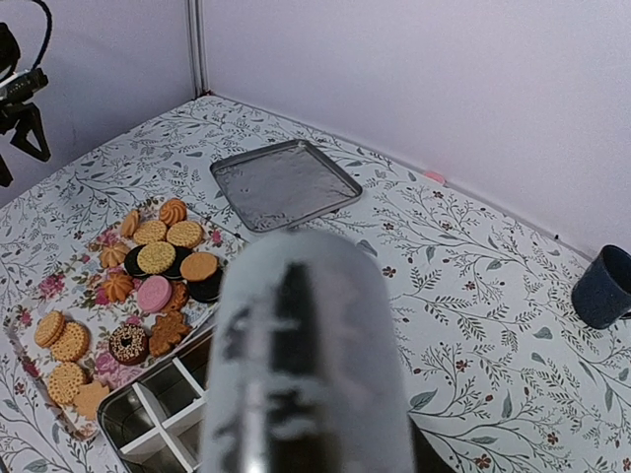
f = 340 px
Query: Swinging the camera left or right: which one points it more at the golden cookie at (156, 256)?
Result: Left
Query: From which side should air be blown at the golden cookie to move it toward the photo's middle, left or right?
Result: Left
